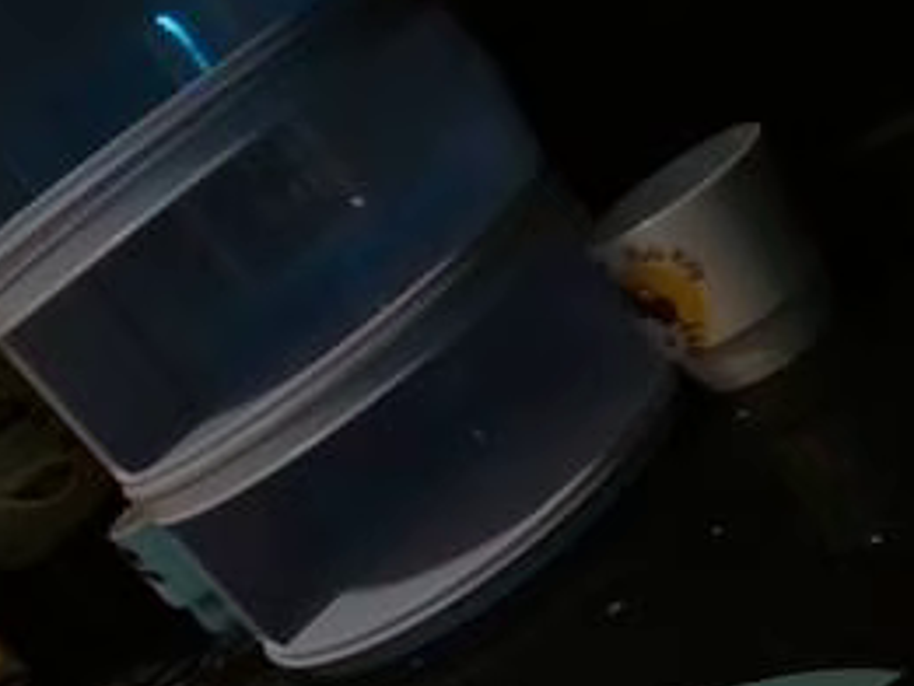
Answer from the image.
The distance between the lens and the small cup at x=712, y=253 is 544 millimetres.
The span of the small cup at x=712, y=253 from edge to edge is 68 millimetres.
